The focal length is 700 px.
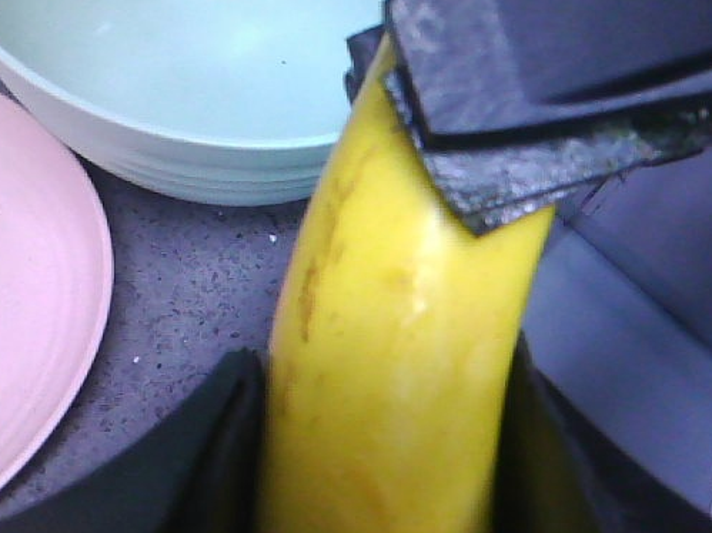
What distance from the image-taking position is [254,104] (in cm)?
32.7

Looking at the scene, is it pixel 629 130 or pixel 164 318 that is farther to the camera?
pixel 164 318

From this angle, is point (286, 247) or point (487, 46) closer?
point (487, 46)

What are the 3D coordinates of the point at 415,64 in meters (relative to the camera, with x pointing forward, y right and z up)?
(0.099, 0.009, 0.029)

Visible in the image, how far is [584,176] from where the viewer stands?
103mm

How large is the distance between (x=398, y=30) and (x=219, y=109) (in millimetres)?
237

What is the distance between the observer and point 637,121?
3.97 inches

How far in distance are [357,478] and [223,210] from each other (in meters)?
0.22

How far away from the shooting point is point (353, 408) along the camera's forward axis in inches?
4.04

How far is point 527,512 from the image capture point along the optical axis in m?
0.10

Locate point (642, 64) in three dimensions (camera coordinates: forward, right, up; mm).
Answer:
(94, 39, 28)

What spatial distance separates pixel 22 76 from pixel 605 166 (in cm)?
18.1

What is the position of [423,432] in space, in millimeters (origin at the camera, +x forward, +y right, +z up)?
(102, 10, -24)

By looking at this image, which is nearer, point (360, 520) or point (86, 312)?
point (360, 520)

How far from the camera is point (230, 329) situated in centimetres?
28.0

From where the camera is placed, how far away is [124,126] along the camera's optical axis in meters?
0.21

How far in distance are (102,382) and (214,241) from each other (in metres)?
0.07

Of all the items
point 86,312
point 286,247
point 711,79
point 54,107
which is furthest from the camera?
point 286,247

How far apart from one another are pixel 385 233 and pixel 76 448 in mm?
192

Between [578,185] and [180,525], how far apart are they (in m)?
0.07

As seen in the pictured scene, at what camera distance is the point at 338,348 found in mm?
104

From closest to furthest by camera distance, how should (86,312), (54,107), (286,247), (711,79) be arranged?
(711,79), (54,107), (86,312), (286,247)

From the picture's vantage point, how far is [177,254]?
0.29m
